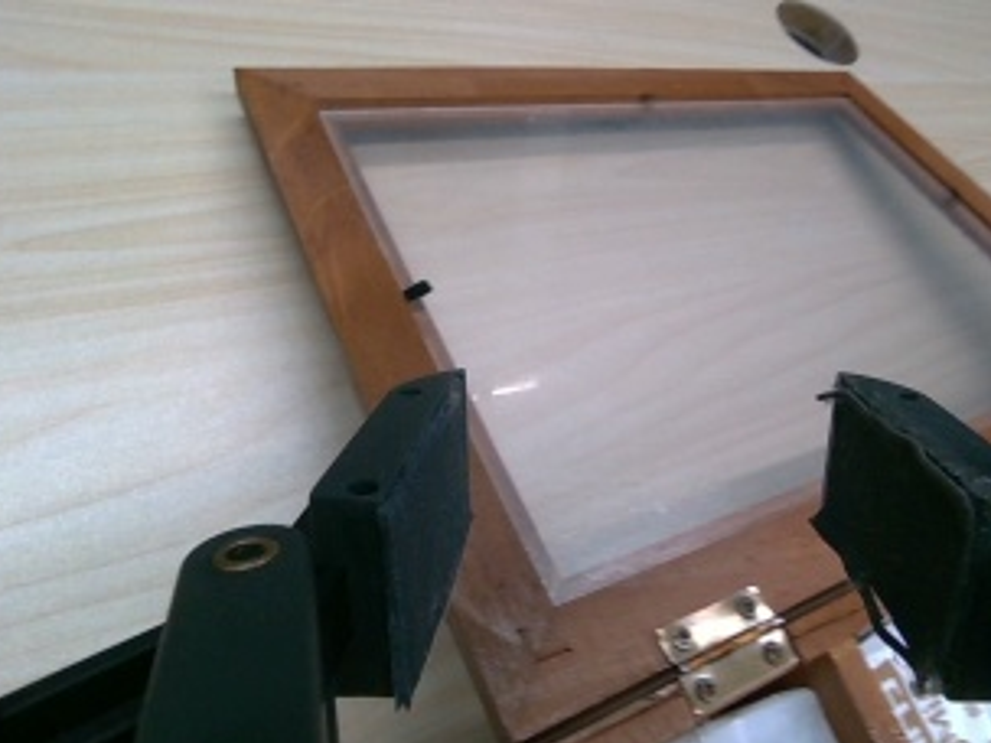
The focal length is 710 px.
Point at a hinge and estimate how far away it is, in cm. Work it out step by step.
Pixel: (725, 643)
Opposite edges: (708, 608), (750, 692)
Span in pixels = √((750 - 708)² + (692 - 608)²) = 94 px
Real span ≈ 1.6 cm
Depth = focal length · real span / span in pixels = 710 · 1.6 / 94 = 12.1 cm
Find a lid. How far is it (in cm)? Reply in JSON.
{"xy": [660, 242], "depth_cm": 24.7}
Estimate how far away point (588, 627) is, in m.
0.124
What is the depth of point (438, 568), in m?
0.086
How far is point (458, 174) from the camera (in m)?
0.229
